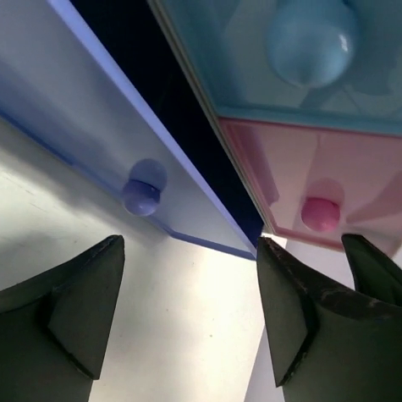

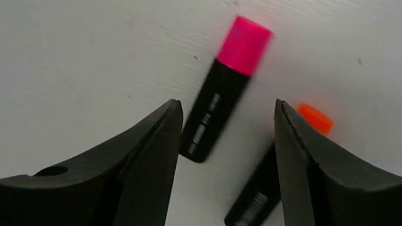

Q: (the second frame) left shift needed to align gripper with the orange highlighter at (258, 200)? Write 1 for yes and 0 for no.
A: 0
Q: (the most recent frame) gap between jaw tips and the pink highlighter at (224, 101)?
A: Roughly 85 mm
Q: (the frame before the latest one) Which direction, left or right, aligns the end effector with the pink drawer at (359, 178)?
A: Right
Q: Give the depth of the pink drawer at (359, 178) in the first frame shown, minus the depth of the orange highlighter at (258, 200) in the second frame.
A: -111 mm
